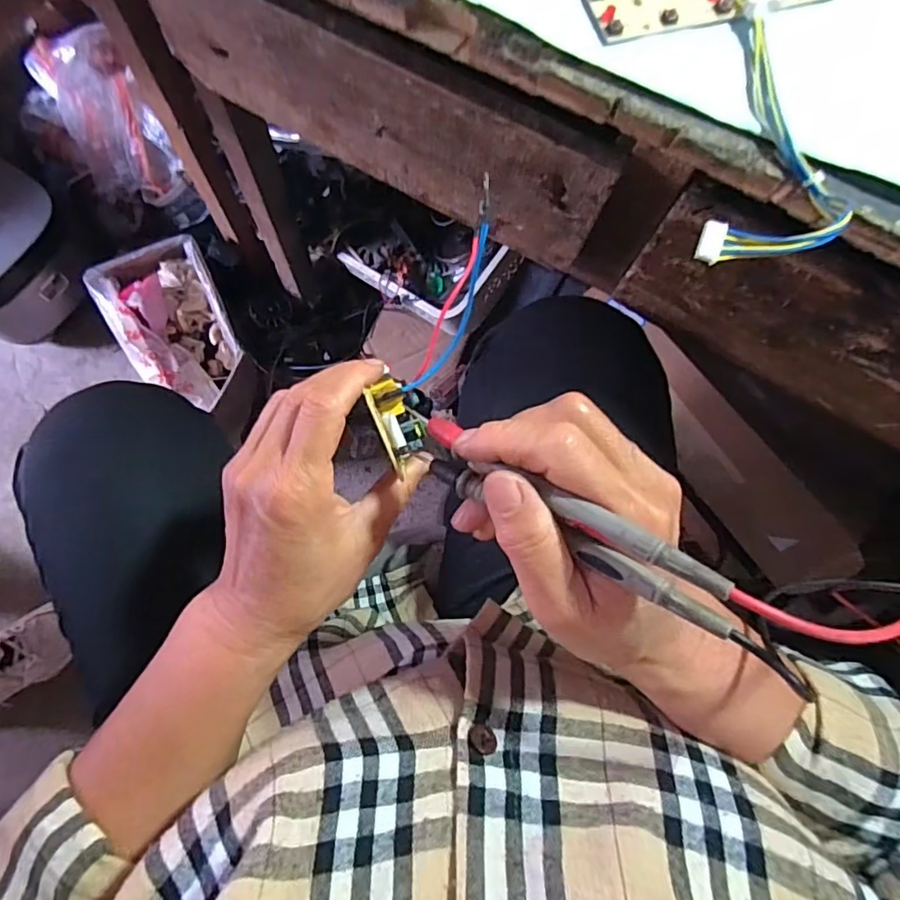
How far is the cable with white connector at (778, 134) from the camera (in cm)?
25.3
